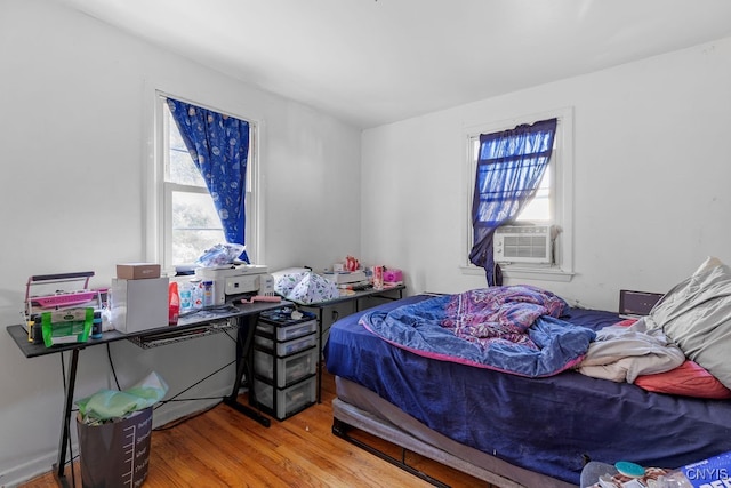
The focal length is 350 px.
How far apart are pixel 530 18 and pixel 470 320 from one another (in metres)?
1.86

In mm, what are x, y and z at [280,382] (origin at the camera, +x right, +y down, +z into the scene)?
(-592, 962, 2416)

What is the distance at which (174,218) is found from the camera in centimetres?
250

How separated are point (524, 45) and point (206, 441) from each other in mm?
3308

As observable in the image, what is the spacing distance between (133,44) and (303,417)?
9.00 feet

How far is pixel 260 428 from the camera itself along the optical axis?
232 centimetres

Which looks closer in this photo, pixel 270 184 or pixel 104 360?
pixel 104 360

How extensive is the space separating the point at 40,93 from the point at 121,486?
2100mm

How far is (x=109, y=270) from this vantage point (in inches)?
84.7

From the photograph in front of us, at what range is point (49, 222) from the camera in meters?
1.93

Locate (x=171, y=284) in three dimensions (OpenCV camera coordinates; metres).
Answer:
(-1.15, 0.24, 2.06)

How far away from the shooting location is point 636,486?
1025 millimetres

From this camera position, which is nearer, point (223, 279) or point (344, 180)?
point (223, 279)

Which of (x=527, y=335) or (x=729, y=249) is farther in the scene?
(x=729, y=249)

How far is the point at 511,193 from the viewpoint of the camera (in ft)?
10.1

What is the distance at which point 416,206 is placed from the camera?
3717 mm

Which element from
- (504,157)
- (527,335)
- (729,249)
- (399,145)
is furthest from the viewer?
(399,145)

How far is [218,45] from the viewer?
2348mm

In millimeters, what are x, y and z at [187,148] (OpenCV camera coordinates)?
(-1293, -699, 2527)

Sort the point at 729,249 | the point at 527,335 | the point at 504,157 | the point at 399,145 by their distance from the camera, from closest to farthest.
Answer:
the point at 527,335
the point at 729,249
the point at 504,157
the point at 399,145

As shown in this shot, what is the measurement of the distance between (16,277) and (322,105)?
8.62ft

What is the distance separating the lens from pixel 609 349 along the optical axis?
1.51m

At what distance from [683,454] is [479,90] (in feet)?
9.20
